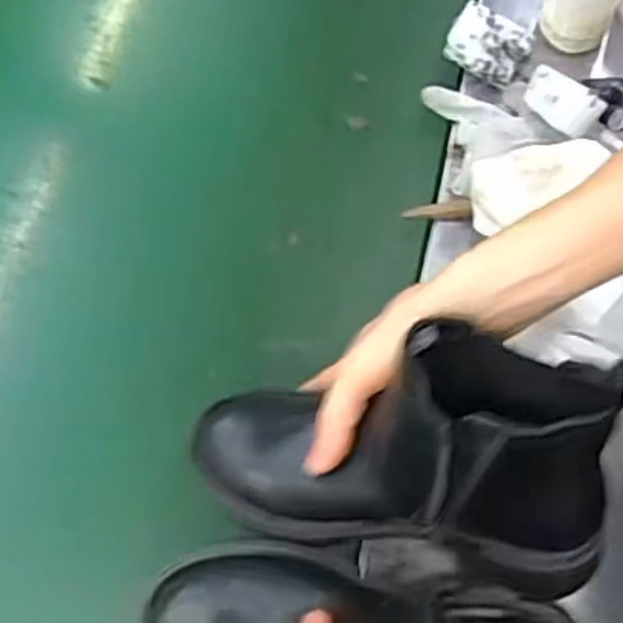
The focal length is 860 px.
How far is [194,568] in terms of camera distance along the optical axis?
0.50 metres

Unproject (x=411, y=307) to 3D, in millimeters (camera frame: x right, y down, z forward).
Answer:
(54, -3, 452)

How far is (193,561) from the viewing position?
506 millimetres

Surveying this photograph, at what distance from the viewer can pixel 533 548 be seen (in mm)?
458

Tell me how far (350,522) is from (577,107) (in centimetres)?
34.1

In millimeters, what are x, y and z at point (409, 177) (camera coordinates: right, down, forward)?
(85, -115, 721)

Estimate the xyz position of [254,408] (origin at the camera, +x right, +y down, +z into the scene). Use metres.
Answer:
(-0.031, 0.056, 0.528)

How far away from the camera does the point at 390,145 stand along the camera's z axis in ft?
2.38

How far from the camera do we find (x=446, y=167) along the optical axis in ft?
2.25

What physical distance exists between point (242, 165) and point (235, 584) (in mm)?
365

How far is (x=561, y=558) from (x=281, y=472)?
159 mm

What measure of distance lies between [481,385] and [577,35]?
0.40 m

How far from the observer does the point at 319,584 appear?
0.48 metres

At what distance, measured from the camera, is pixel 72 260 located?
73.3 centimetres

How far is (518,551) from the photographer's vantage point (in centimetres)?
45.9

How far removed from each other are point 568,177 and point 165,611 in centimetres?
37.7

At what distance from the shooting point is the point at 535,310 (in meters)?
0.45

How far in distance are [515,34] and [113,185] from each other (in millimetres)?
356
